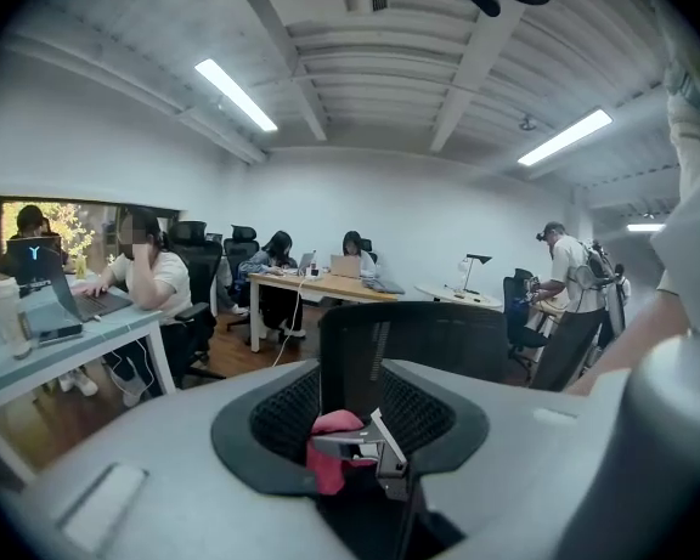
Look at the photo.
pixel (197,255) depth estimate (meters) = 0.97
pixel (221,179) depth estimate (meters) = 2.60
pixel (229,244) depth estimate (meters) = 1.60
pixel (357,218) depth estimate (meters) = 2.53
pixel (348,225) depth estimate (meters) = 2.57
